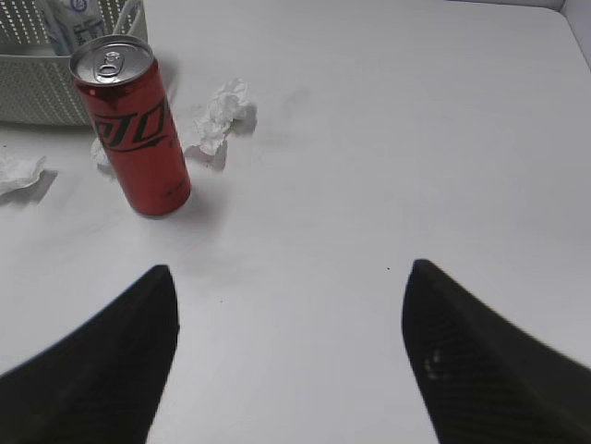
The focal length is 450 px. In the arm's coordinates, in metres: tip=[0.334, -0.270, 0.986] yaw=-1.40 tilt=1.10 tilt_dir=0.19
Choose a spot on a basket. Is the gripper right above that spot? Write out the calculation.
Basket: at (37, 88)
Where the gripper would land: below the picture
Offset right in the picture ≈ -0.221 m
Offset up in the picture ≈ 0.276 m
Picture right, in the arm's axes = (cos(yaw), sin(yaw)) = (cos(-1.40), sin(-1.40)) = (0.170, -0.985)
Picture up, in the arm's axes = (-sin(yaw), cos(yaw)) = (0.985, 0.170)
Move = offset right · picture right + offset up · picture up = -0.221 · (0.170, -0.985) + 0.276 · (0.985, 0.170) = (0.234, 0.265) m
New position = tip + move = (0.334, -0.270) + (0.234, 0.265) = (0.568, -0.005) m
Distance to move = √(0.234² + 0.265²) = 0.354 m
Lined up (within 0.02 m)? 0.354 ≥ 0.02, so no
